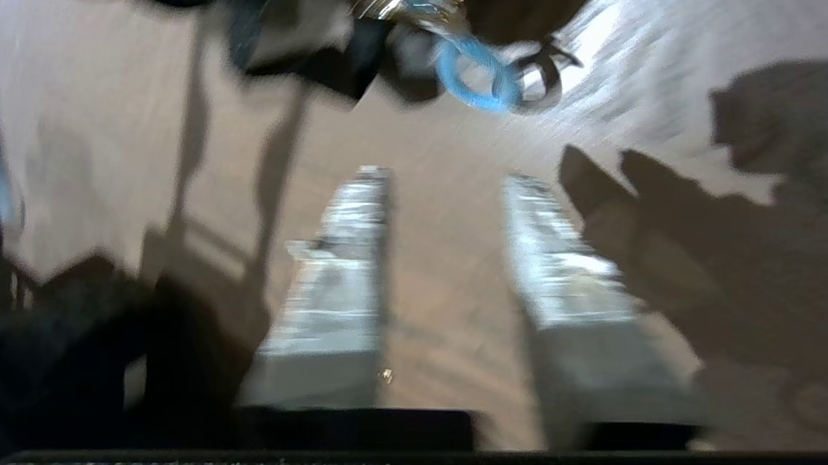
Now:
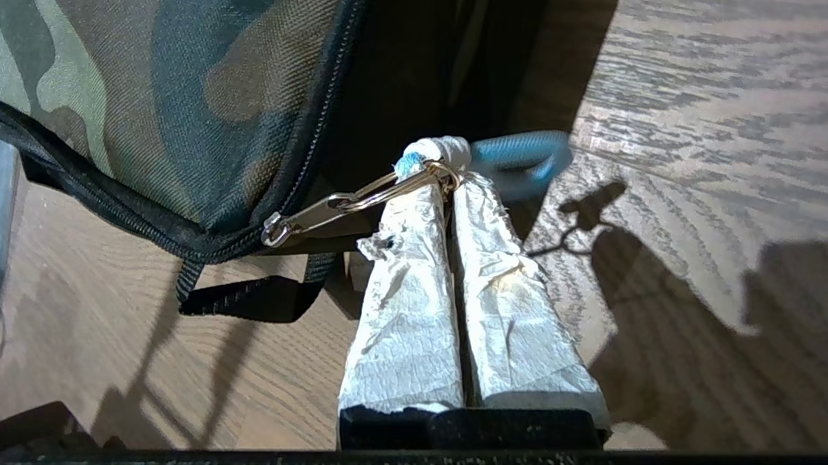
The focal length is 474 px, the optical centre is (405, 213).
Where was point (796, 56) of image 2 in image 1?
out of view
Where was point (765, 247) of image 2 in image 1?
out of view
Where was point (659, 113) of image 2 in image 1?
out of view
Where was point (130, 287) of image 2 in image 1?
[143, 115]
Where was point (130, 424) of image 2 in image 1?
[179, 255]
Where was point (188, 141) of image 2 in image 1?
out of view
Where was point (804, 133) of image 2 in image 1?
out of view
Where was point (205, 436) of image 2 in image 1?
[262, 252]
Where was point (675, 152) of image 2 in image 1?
out of view
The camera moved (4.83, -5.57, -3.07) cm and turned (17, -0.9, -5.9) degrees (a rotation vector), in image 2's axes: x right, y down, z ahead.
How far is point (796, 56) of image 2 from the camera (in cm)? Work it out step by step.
Match in image 1: out of view, so can't triangulate
Depth by eye ~ 20.6 cm
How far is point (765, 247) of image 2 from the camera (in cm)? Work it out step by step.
Match in image 1: out of view, so can't triangulate
Depth by eye ~ 21.1 cm
